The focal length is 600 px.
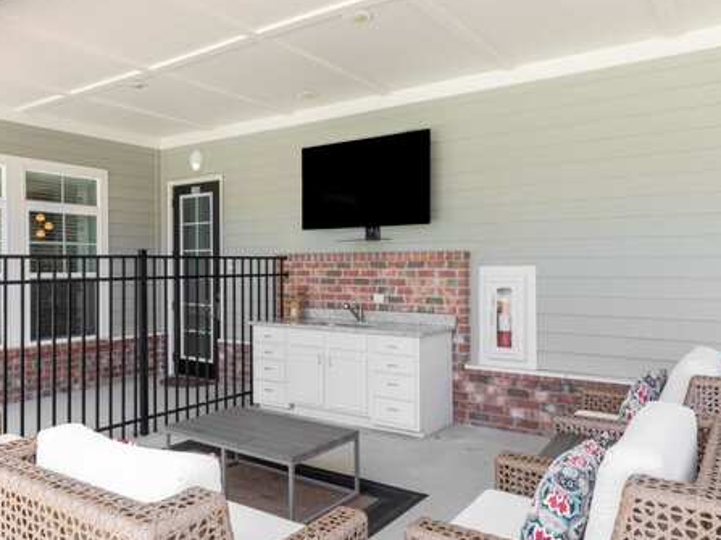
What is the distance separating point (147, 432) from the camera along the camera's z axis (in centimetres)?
449

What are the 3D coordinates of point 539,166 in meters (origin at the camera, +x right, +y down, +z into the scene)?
(1.37, -0.79, 4.62)

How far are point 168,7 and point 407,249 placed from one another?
2.73 meters

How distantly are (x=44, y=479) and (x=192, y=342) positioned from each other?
17.8ft

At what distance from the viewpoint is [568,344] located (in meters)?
4.52

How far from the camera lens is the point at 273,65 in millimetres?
4555

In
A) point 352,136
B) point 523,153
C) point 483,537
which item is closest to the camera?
point 483,537

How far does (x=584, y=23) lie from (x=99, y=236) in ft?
17.0

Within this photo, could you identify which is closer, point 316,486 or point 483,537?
point 483,537

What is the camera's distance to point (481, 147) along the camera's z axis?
487 centimetres

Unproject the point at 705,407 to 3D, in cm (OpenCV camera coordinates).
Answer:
(152, 61, 268)

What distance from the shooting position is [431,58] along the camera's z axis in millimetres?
4471

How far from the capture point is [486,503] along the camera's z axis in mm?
2212

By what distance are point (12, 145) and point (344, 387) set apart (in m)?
4.05

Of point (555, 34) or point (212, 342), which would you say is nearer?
point (555, 34)

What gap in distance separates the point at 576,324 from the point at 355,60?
2.57m

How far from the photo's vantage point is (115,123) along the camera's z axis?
248 inches

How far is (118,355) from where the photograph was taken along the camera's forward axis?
21.1ft

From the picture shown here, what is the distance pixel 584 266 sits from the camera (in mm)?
4455

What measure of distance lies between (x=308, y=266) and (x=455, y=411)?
1988 mm

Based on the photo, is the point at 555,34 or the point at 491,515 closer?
the point at 491,515

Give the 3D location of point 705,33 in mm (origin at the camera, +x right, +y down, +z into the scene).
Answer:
(2251, -1548, 3988)

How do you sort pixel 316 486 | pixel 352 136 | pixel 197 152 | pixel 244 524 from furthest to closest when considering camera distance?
1. pixel 197 152
2. pixel 352 136
3. pixel 316 486
4. pixel 244 524
